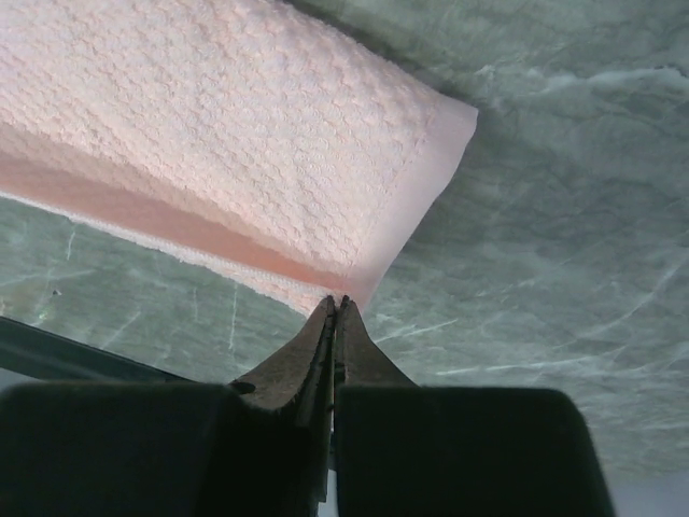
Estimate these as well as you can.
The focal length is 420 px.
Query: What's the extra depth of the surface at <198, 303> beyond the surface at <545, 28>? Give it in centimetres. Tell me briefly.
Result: Just about 13.5 centimeters.
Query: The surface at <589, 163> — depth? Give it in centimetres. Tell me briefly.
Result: 12.9 centimeters from the camera.
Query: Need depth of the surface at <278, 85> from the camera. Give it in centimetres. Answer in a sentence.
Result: I'd say 12.6 centimeters.
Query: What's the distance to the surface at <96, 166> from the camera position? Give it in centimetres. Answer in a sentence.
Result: That's 16.1 centimeters.
